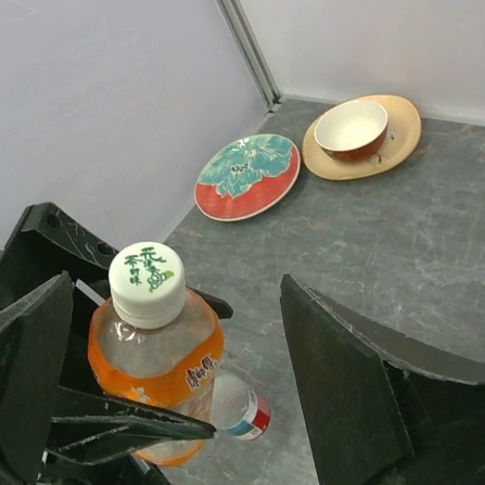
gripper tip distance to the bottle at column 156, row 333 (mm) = 44
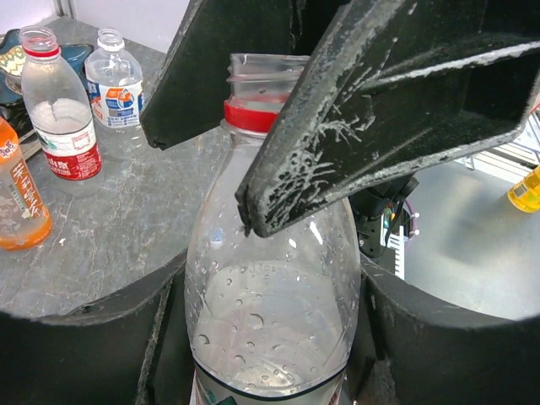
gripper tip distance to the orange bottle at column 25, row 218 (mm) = 360
